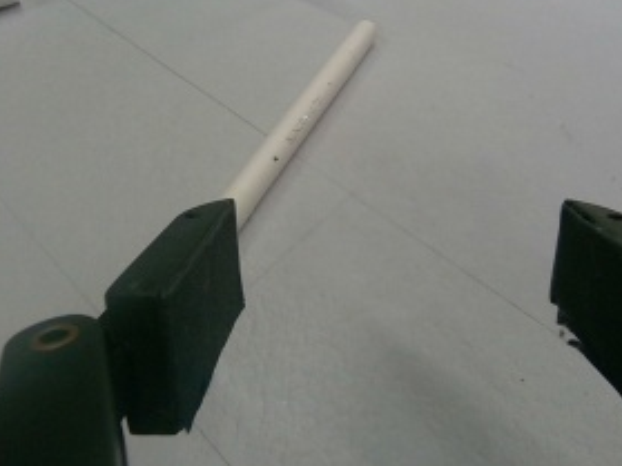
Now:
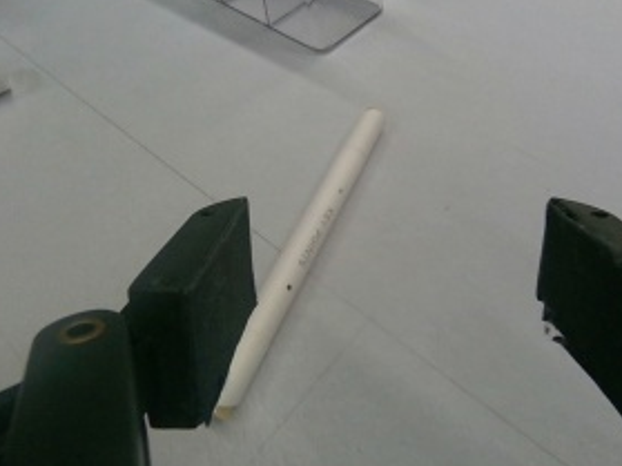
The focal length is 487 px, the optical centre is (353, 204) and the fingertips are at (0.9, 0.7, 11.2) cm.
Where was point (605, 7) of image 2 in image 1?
out of view
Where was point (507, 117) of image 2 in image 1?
[496, 37]
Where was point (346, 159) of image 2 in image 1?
[338, 59]
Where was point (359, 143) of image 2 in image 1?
[352, 46]
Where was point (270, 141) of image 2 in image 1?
[266, 49]
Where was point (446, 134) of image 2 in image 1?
[436, 48]
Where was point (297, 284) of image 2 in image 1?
[284, 158]
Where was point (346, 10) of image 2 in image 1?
out of view
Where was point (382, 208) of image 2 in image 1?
[370, 104]
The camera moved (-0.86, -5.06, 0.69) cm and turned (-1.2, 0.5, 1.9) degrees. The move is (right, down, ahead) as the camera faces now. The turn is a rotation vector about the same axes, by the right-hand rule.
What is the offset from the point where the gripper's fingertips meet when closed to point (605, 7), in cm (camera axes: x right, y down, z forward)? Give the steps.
Same point in image 1: out of view, so can't triangulate
Depth by eye ≈ 29.2 cm
Right of the camera ≈ 15.3 cm
Down from the camera ≈ -11.9 cm
Offset = (right, down, depth) - fingertips = (15.3, -11.9, 29.2) - (0.9, 0.7, 11.2) = (14.4, -12.6, 18.0) cm
If I closed now, would that point be between the fingertips? no
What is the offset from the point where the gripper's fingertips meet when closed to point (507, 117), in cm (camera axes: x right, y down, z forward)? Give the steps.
Same point in image 1: (496, 37)
Lens distortion: small
With the camera's turn undone = (496, 37) rotated by (1.2, -0.5, -1.9) degrees = (487, 21)
Shift in y = 21 - 117 = -96 px
Pixels from centre = 21 - 204 = -183 px
Depth = (focal length * move down - pixels from centre * move ahead) / shift = (487 * (-5.06) - (-183) * 0.69) / (-96) = (-2464.22 - (-126.27)) / (-96) = -2337.95 / (-96) = 24.4 cm
Right of the camera = (x - centre x) * depth / focal length = (507 - 353) * 24.4 / 487 = 7.7 cm
Down from the camera = (y - centre y) * depth / focal length = (117 - 204) * 24.4 / 487 = -4.4 cm
Offset = (right, down, depth) - fingertips = (7.7, -4.4, 24.4) - (0.9, 0.7, 11.2) = (6.8, -5.1, 13.2) cm
If I closed now, would that point be between the fingertips? no
